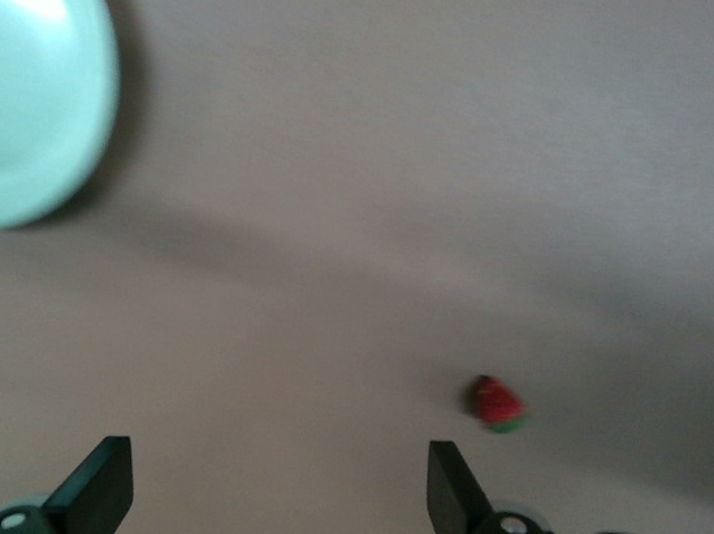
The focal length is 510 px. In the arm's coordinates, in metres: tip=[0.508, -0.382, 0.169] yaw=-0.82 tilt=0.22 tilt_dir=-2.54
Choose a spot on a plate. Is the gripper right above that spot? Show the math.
Plate: pixel (5, 77)
Going straight down, the gripper lands at: (305, 293)
Error right in the image: about -0.171 m
Error up in the image: about 0.136 m
Image right, in the arm's axes = (cos(yaw), sin(yaw)) = (cos(-0.82), sin(-0.82)) = (0.682, -0.731)
Image up, in the arm's axes = (-sin(yaw), cos(yaw)) = (0.731, 0.682)
Move = error right * image right + error up * image up = -0.171 * (0.682, -0.731) + 0.136 * (0.731, 0.682) = (-0.017, 0.218) m
New position = tip + move = (0.508, -0.382) + (-0.017, 0.218) = (0.491, -0.164) m
Length of the move = sqrt((-0.017)^2 + 0.218^2) = 0.219 m
Lined up (within 0.02 m)? 0.219 >= 0.02, so no
